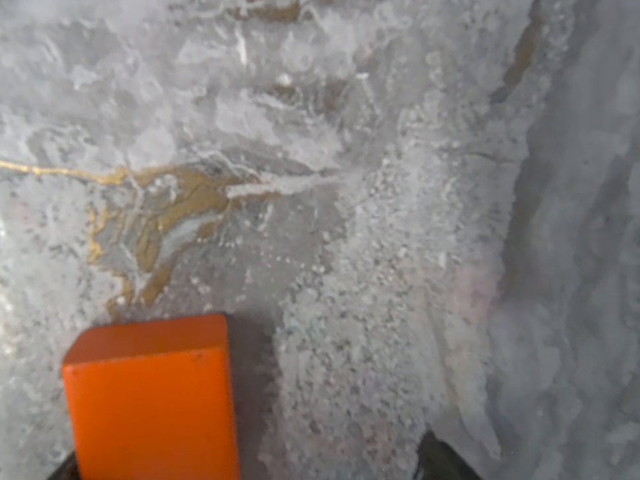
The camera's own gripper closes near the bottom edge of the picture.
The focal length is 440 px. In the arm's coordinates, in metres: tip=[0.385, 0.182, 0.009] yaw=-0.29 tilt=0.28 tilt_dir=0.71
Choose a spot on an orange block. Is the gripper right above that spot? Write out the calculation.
Orange block: pixel (156, 448)
Where the gripper would land: (266, 465)
Gap right in the image ≈ -0.021 m
Gap up in the image ≈ 0.019 m
Image right, in the arm's axes = (cos(yaw), sin(yaw)) = (cos(-0.29), sin(-0.29)) = (0.958, -0.286)
Image up, in the arm's axes = (-sin(yaw), cos(yaw)) = (0.286, 0.958)
Move = gap right × image right + gap up × image up = -0.021 × (0.958, -0.286) + 0.019 × (0.286, 0.958) = (-0.015, 0.024) m
New position = tip + move = (0.385, 0.182) + (-0.015, 0.024) = (0.370, 0.206) m
Distance to move = √((-0.015)² + 0.024²) = 0.028 m
Lined up (within 0.02 m)? 0.028 ≥ 0.02, so no
